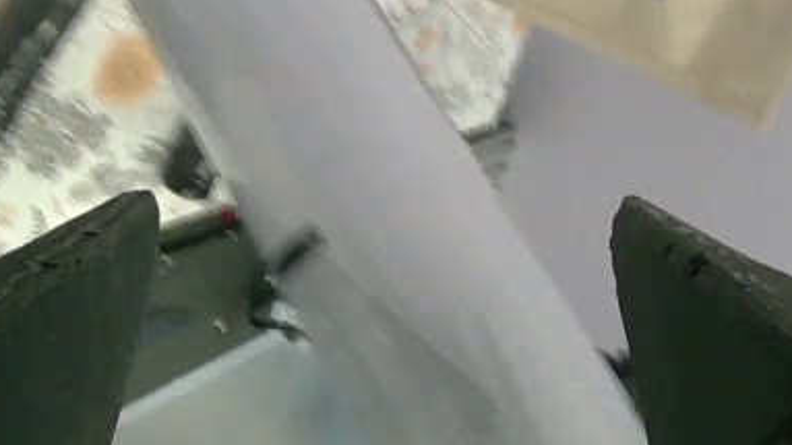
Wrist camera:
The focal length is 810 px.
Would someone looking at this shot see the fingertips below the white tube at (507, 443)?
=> no
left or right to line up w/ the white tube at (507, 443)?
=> right
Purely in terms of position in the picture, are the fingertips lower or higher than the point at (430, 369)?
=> higher
